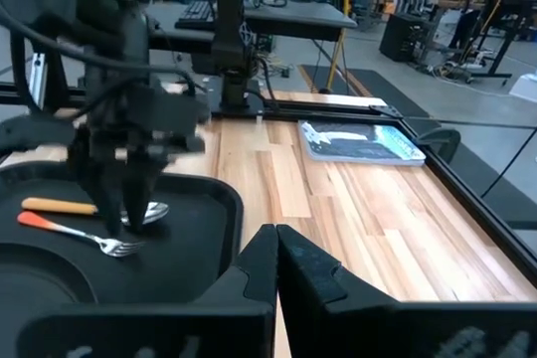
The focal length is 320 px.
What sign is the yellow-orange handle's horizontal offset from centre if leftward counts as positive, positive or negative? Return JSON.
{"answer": "positive"}
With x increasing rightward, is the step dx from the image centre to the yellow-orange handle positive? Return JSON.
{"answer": "no"}
